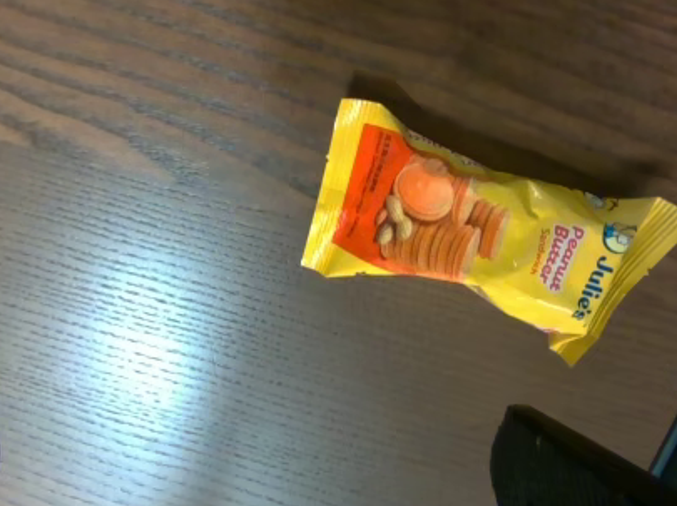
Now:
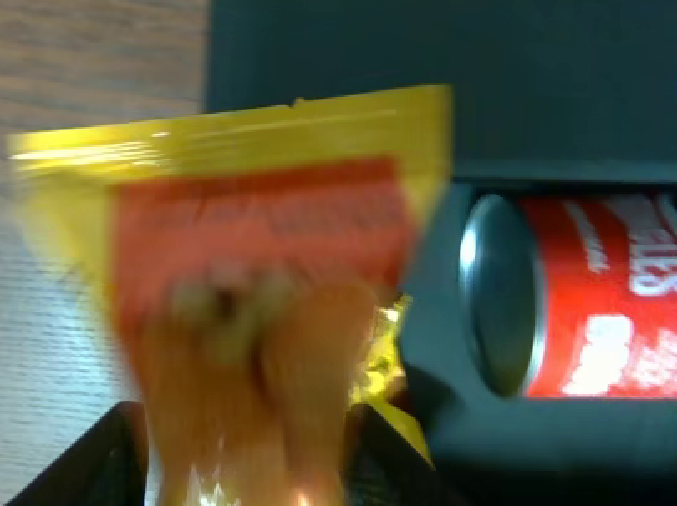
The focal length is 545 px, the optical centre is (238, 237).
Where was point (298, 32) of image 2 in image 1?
out of view
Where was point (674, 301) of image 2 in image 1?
out of view
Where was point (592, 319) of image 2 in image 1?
out of view
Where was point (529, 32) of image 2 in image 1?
out of view
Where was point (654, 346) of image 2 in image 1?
out of view
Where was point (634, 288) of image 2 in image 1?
out of view
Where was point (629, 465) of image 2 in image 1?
out of view
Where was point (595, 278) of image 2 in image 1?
out of view
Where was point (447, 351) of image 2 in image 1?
out of view
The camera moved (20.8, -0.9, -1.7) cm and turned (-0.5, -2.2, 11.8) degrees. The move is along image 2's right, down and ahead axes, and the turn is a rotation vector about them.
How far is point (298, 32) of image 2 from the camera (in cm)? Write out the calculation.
In image 1: out of view, so can't triangulate
Depth by eye ≈ 19.7 cm
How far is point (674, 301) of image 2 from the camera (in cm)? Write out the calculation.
In image 1: out of view, so can't triangulate
Depth by eye ≈ 14.4 cm
